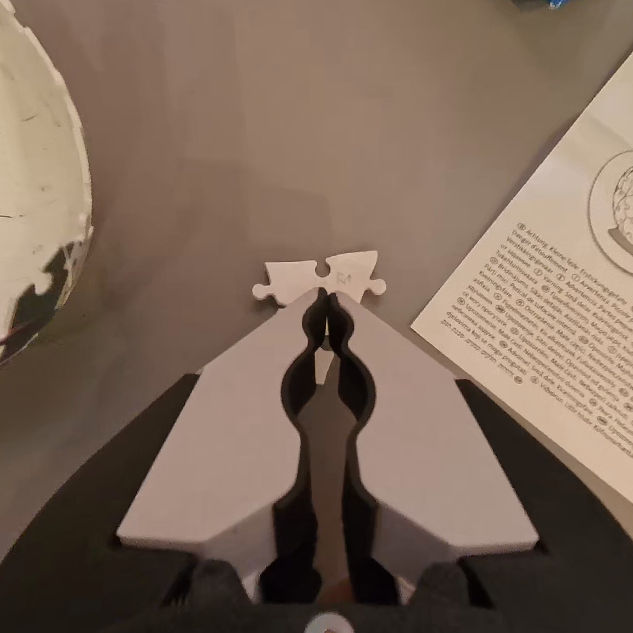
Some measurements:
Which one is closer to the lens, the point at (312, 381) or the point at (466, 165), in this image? The point at (312, 381)
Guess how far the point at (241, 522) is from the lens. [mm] 65 millimeters
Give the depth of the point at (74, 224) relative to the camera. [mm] 122 millimeters
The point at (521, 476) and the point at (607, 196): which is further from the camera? The point at (607, 196)
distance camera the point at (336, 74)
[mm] 172 millimeters
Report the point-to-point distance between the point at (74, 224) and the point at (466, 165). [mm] 132 millimeters
